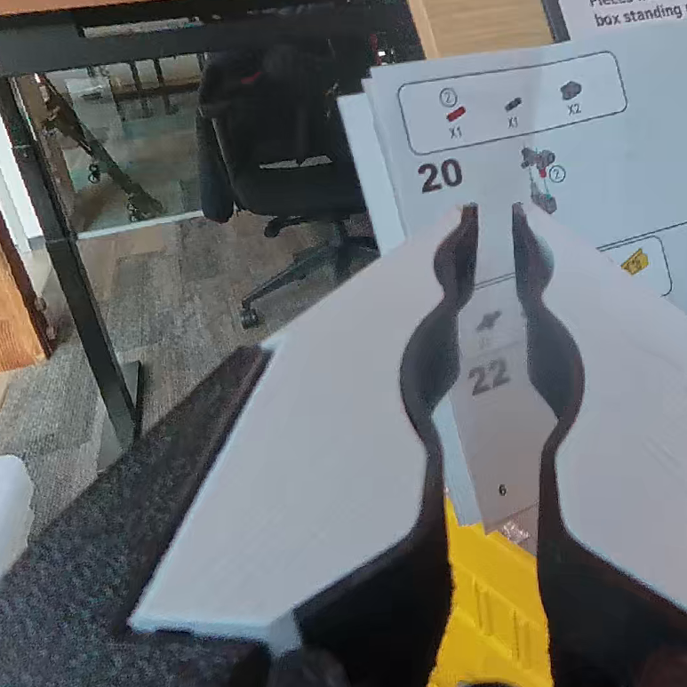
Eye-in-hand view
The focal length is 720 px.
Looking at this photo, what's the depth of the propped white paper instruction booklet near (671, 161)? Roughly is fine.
About 20 cm.

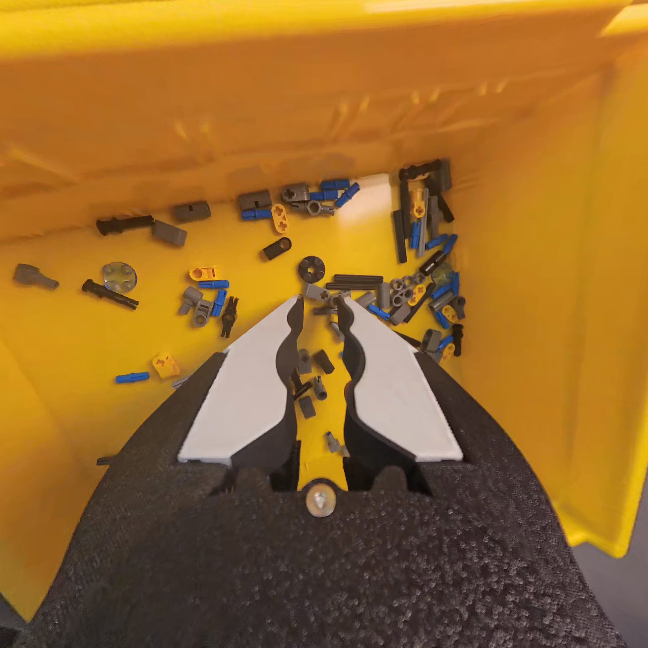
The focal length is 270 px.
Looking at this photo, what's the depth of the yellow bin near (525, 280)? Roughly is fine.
About 14 cm.

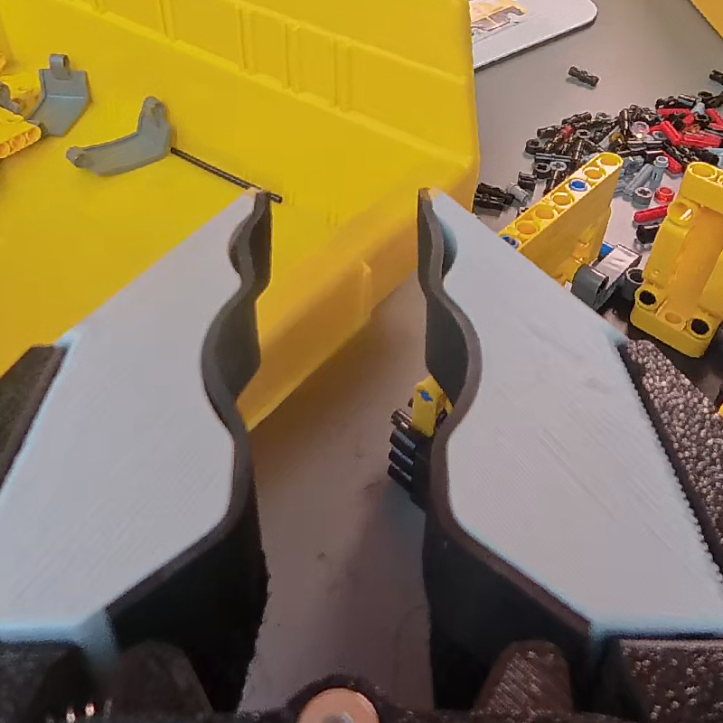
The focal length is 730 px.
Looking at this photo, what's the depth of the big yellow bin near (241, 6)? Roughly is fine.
About 26 cm.

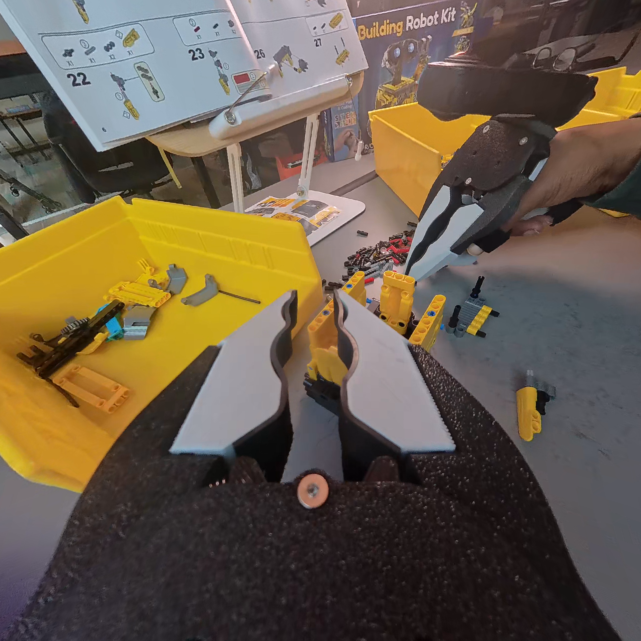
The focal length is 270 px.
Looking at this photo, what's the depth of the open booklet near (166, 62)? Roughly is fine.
About 23 cm.

